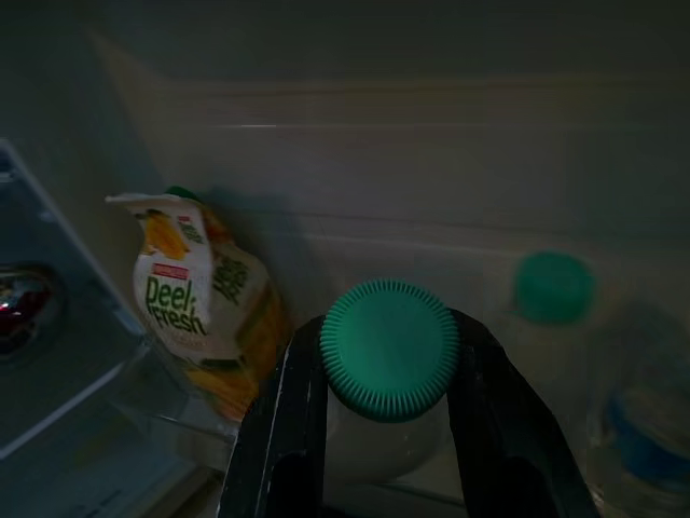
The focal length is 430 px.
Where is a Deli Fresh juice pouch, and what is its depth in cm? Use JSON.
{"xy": [207, 297], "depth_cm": 27.0}
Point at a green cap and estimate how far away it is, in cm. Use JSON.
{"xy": [389, 334], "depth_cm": 8.6}
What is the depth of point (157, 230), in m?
0.273
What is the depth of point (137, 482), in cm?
40.9
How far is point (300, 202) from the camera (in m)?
0.268
